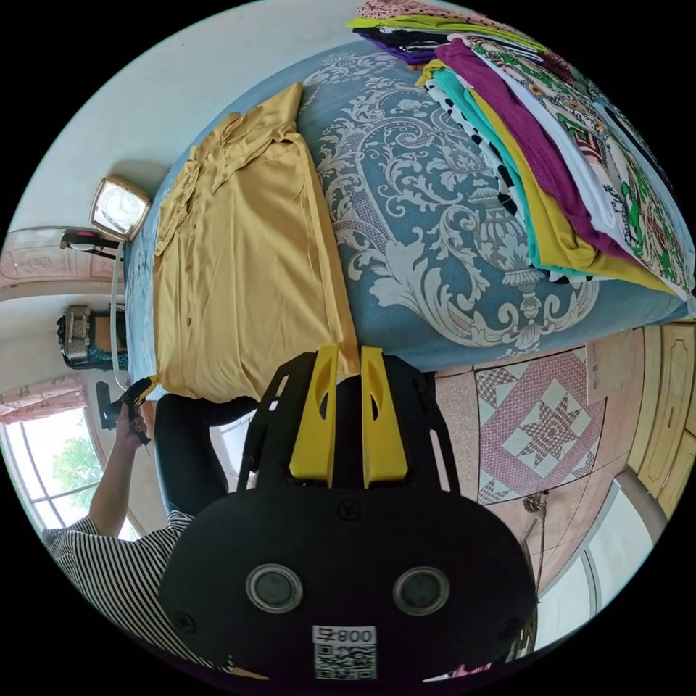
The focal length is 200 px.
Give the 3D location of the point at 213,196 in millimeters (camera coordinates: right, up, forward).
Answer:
(-360, 409, 360)

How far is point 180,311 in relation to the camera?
424mm

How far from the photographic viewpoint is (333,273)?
8.98 inches

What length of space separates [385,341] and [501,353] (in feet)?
0.504

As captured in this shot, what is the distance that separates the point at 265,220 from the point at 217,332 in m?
0.228

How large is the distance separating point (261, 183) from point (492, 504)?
154.2cm

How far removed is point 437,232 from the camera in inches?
7.65

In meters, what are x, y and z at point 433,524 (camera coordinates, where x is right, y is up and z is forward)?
(0.022, -0.046, 0.041)

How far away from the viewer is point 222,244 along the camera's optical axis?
0.339 metres

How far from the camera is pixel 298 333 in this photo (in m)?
0.269

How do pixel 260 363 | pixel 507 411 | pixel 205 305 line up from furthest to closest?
1. pixel 507 411
2. pixel 205 305
3. pixel 260 363

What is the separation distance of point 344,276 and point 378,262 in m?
0.045

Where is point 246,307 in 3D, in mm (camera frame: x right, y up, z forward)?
(-175, 77, 309)

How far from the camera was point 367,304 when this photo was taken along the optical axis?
0.758 feet

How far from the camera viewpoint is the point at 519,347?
202 millimetres

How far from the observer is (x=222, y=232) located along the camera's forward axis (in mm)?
340

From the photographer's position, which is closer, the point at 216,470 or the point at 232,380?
the point at 232,380

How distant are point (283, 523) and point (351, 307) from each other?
223 mm

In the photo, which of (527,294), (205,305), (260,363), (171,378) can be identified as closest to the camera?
(527,294)

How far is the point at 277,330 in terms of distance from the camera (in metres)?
0.284

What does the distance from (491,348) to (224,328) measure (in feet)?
1.411

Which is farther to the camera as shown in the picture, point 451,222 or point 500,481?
point 500,481

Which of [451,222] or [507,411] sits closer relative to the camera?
[451,222]
